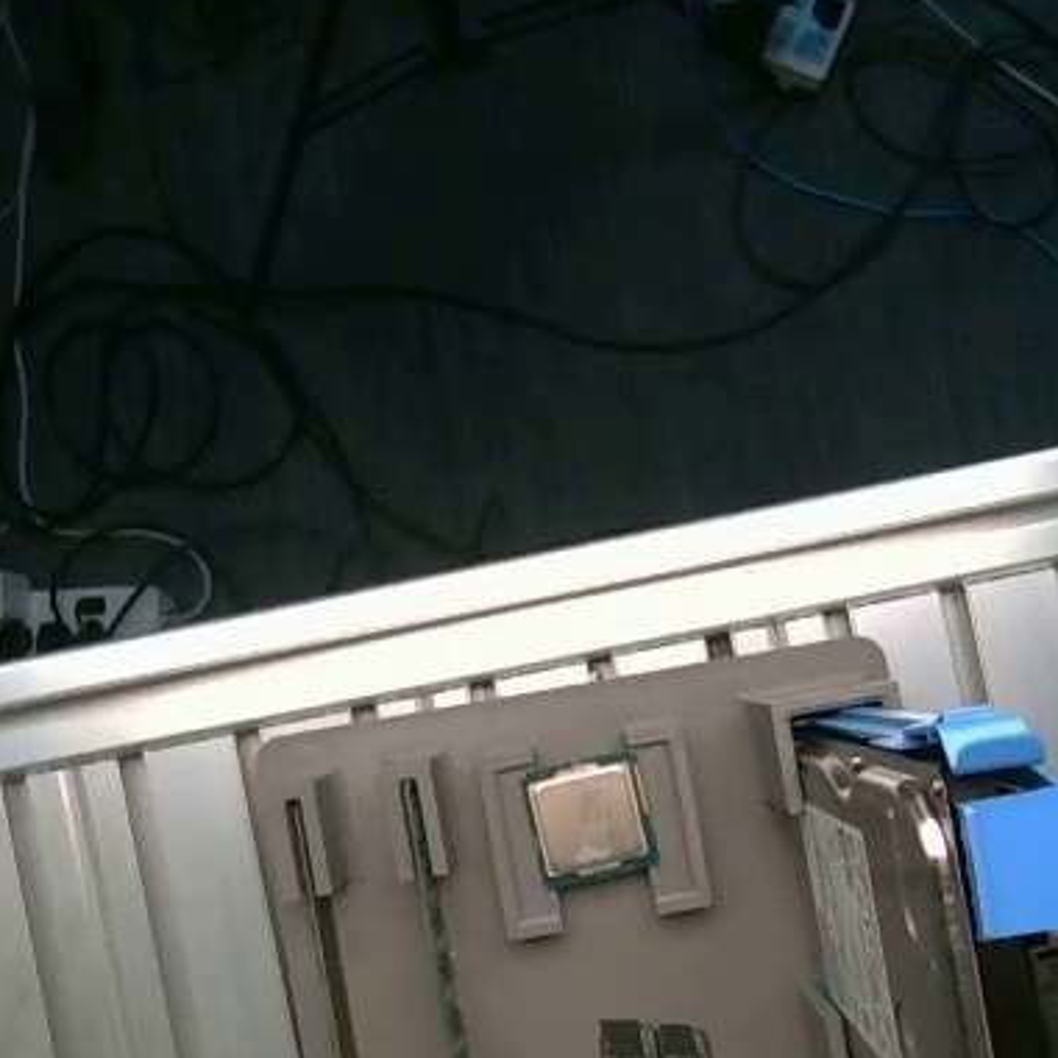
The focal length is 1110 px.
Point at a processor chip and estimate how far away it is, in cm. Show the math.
Pixel: (586, 822)
Opposite edges: (577, 763), (600, 877)
Apparent size = √((600 − 577)² + (877 − 763)²) = 116 px
True size ≈ 3.7 cm
Distance = focal length × true size ÷ apparent size = 1110 × 3.7 ÷ 116 = 35.4 cm
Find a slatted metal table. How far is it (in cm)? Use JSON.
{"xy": [18, 1006], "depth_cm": 36.3}
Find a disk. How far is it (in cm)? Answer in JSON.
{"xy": [875, 922], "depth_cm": 26.1}
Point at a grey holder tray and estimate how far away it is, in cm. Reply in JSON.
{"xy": [753, 948], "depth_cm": 35.4}
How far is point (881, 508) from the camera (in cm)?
36.8
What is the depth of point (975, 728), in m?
0.207
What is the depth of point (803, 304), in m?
1.204
